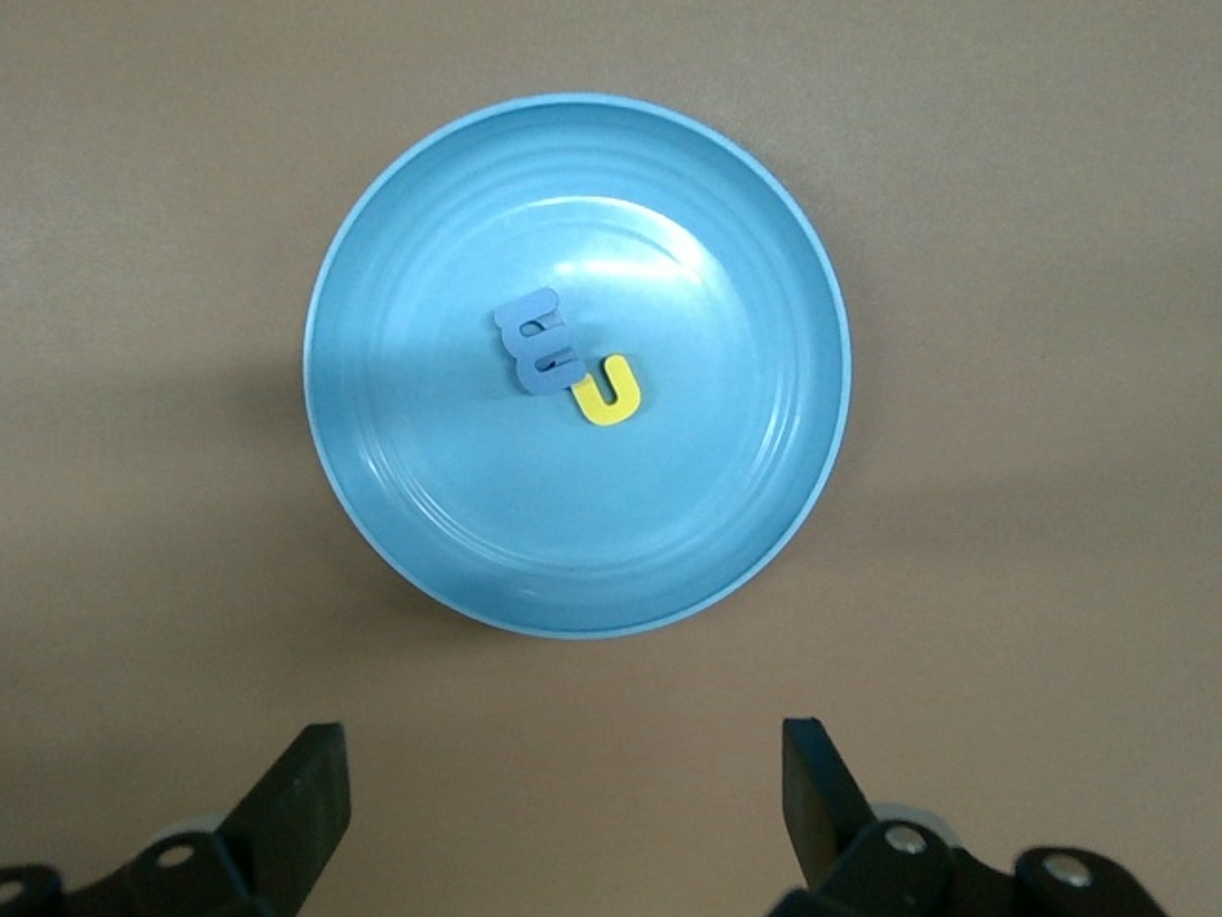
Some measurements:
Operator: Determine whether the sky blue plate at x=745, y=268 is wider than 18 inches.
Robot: No
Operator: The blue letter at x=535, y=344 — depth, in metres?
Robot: 0.269 metres
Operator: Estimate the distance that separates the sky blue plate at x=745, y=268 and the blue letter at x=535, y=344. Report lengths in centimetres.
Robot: 8.3 centimetres
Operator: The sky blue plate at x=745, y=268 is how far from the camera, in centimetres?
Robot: 27.4 centimetres
